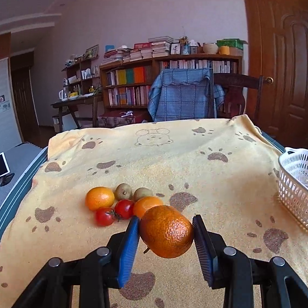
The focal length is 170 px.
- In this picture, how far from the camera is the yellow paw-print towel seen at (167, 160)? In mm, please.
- about 337 mm
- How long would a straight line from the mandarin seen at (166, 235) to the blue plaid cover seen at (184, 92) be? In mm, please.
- about 1347 mm
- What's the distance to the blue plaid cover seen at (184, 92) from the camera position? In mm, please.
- about 1232 mm
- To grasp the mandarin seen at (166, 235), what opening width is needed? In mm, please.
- about 39 mm
